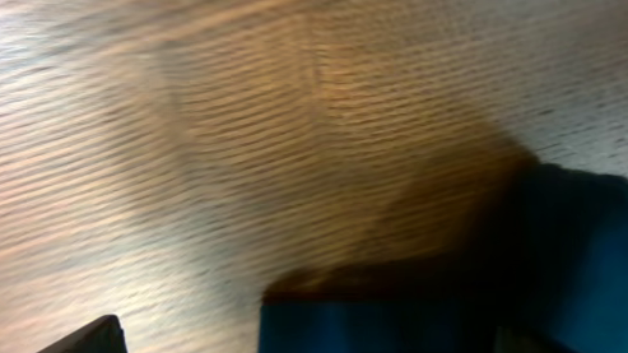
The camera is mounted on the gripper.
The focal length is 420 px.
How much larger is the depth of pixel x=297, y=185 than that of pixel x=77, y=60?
approximately 23 mm

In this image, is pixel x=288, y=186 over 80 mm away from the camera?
yes

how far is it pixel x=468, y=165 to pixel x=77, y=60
approximately 110 mm

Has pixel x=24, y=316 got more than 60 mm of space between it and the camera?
yes

